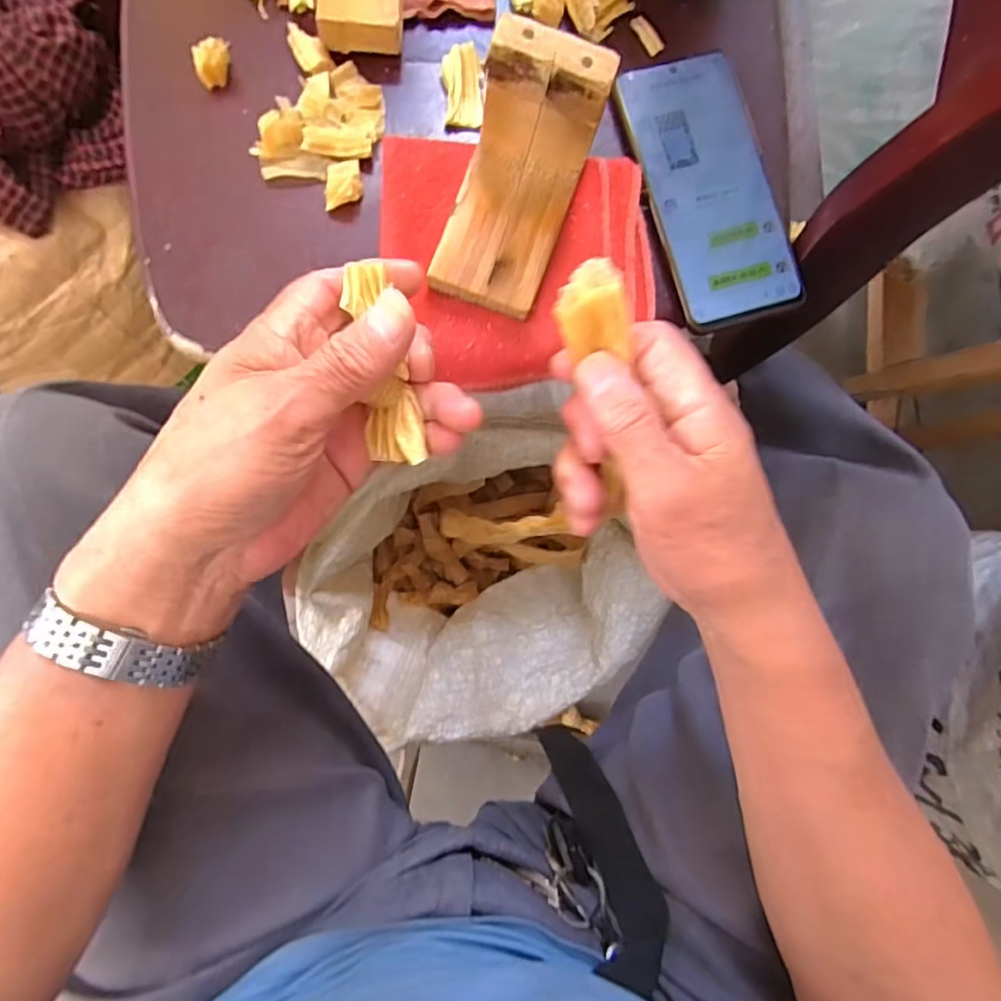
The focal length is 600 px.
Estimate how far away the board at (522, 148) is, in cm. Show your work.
Opposite edges: (563, 31), (472, 303)
Real size across the view: about 14.7 cm
Apparent size = sqrt((563 - 472)^2 + (303 - 31)^2) = 287 px
Distance = focal length * real size / apparent size = 600 * 14.7 / 287 = 30.7 cm
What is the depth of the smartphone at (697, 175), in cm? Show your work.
Opposite edges: (668, 62), (751, 319)
Real size across the view: about 16.1 cm
Apparent size = sqrt((751 - 668)^2 + (319 - 62)^2) = 270 px
Distance = focal length * real size / apparent size = 600 * 16.1 / 270 = 35.8 cm
